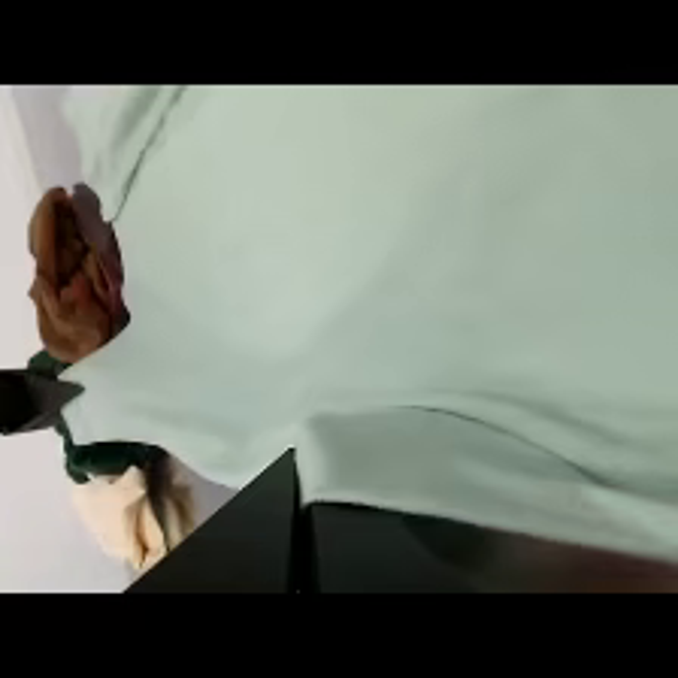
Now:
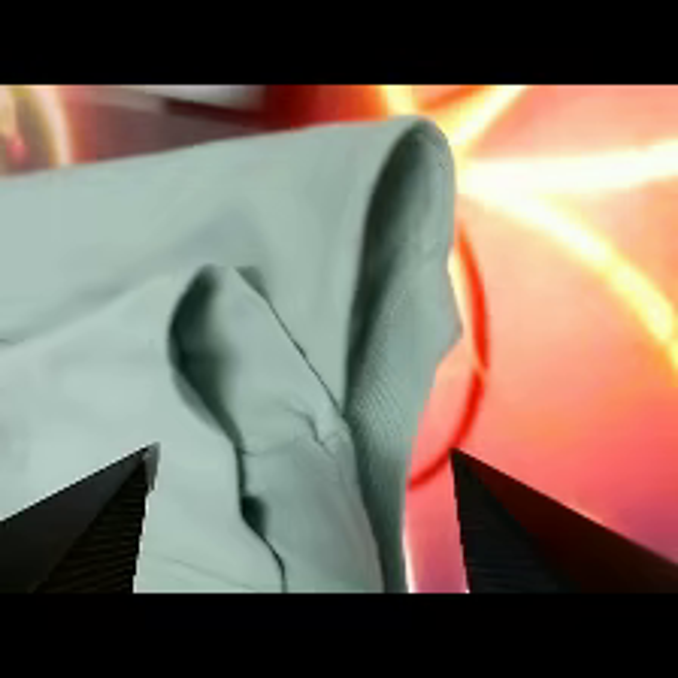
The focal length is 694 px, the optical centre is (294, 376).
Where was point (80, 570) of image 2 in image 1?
on the gripper
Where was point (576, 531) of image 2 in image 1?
on the gripper
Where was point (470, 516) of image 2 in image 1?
on the gripper
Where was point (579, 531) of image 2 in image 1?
on the gripper
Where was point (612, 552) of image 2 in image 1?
on the gripper
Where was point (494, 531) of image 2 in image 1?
on the gripper
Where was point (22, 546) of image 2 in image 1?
on the gripper
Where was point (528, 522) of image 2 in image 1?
on the gripper
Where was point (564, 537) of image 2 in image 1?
on the gripper
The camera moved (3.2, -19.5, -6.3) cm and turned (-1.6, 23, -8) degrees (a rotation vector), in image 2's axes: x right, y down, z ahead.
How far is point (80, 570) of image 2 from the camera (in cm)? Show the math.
Match in image 1: it moves with the camera, so can't triangulate
Estimated depth ≈ 14.5 cm
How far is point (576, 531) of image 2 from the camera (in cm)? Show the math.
Match in image 1: it moves with the camera, so can't triangulate
Estimated depth ≈ 14.6 cm
